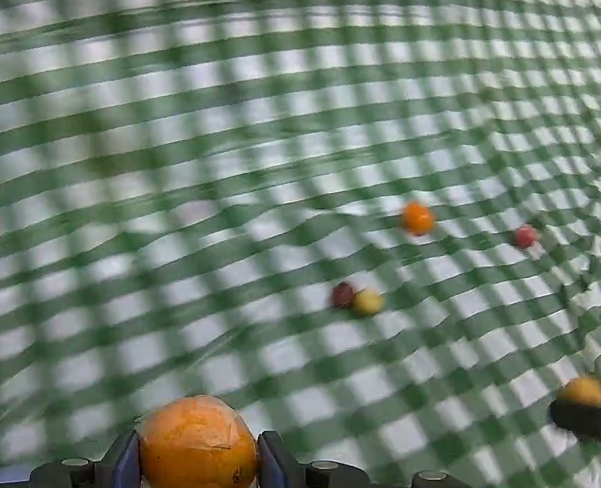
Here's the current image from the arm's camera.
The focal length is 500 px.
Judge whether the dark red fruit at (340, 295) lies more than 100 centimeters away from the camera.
No
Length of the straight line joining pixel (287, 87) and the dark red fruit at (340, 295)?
In the real scene, pixel (287, 87) and the dark red fruit at (340, 295) are separated by 30.0 centimeters, point to point.
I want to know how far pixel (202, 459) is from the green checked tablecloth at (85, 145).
Pixel (202, 459) and the green checked tablecloth at (85, 145) sit about 49.5 centimeters from each other.
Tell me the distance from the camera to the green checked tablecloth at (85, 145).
The scene depth at the green checked tablecloth at (85, 145) is 52.8 centimeters.
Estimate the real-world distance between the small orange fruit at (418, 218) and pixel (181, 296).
From the small orange fruit at (418, 218) to pixel (181, 296) it is 30.0 centimeters.
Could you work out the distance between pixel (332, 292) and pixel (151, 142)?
The actual distance between pixel (332, 292) and pixel (151, 142) is close to 27.4 centimeters.
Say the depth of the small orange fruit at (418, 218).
The camera is separated from the small orange fruit at (418, 218) by 59.8 centimeters.
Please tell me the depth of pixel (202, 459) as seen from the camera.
Measured from the camera, pixel (202, 459) is 12.1 centimeters away.
